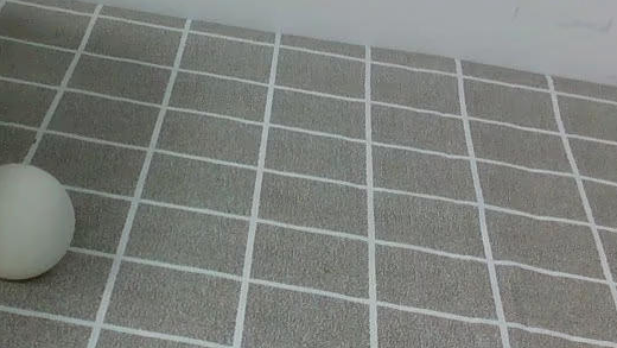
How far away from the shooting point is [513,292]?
1.386ft

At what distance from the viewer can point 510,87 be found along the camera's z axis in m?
0.57

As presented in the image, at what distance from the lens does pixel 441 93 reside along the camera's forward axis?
1.813ft

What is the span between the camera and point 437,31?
23.03 inches

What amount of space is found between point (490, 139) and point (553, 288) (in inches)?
4.30

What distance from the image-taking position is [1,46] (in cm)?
51.2

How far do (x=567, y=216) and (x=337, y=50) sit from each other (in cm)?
15.9

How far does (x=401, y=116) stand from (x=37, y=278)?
215 millimetres

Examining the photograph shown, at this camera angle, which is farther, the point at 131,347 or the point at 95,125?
the point at 95,125

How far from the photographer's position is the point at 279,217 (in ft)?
1.43

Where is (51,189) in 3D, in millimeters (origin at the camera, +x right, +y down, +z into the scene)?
(-88, 5, 364)

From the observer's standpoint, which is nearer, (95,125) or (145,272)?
(145,272)

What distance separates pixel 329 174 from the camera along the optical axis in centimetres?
47.1

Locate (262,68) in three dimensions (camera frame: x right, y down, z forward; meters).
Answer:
(-0.023, -0.053, 0.541)

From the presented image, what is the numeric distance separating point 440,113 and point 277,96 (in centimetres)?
8.0

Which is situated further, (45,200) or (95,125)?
(95,125)

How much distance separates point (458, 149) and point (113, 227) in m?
0.18

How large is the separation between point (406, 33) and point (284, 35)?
0.07m

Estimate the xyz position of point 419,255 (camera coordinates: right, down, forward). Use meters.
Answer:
(0.044, 0.033, 0.431)

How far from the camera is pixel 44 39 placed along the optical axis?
526mm

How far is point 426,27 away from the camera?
58.4 centimetres
